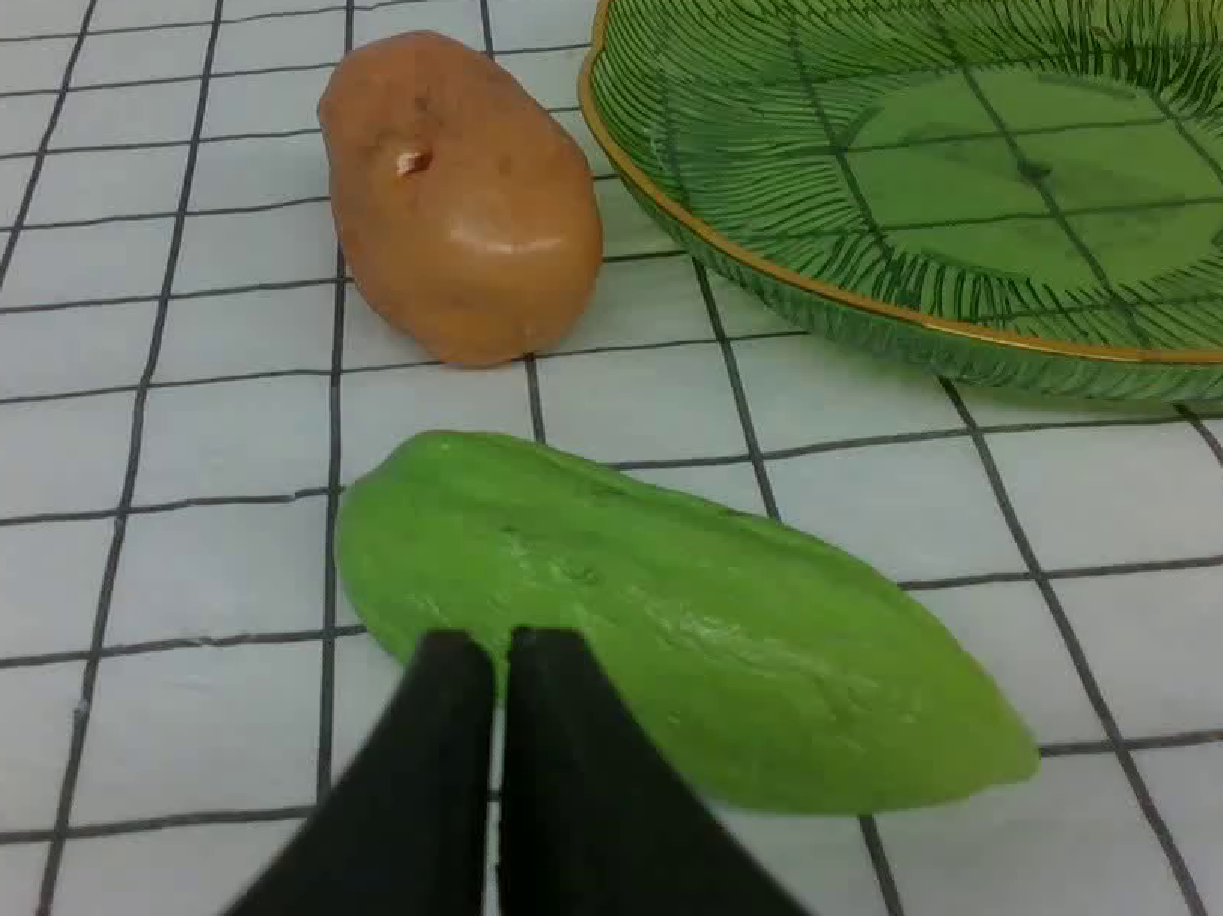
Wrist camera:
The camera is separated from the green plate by 38.3 cm.
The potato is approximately 6.2 cm in width.
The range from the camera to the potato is 29.7 cm.
